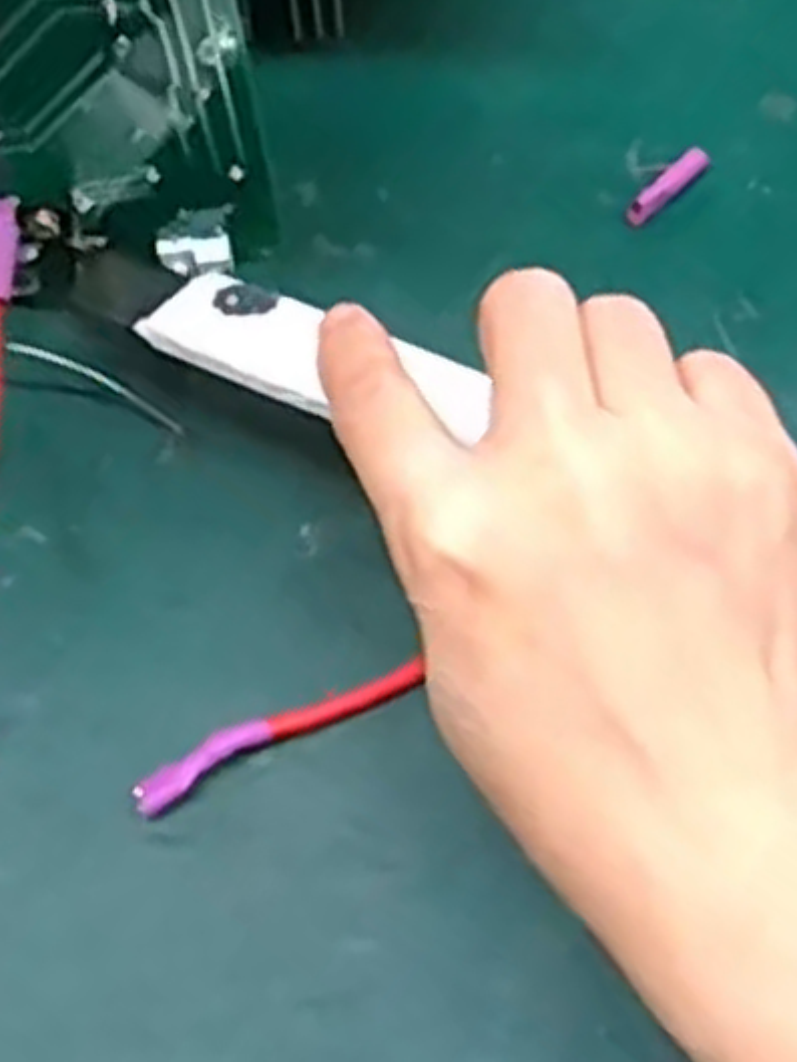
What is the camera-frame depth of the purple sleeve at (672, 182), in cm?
34.1
